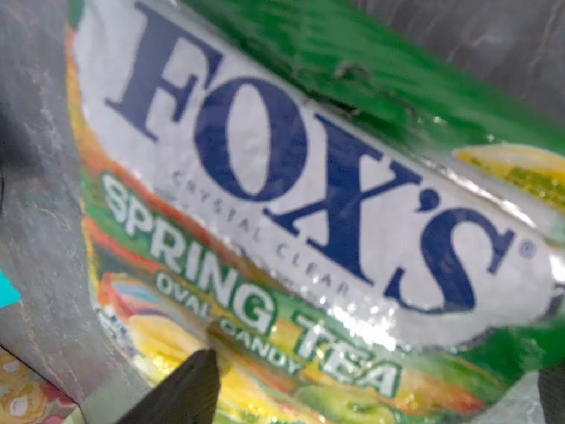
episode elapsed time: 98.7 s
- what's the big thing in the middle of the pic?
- a bag of Fox's candy
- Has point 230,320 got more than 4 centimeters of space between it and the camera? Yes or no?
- Yes
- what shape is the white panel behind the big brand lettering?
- It's a long band with rounded ends.
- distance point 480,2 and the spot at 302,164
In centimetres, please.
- 4.1 centimeters
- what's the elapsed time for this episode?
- 98.7 s
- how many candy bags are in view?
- There is one candy bag.
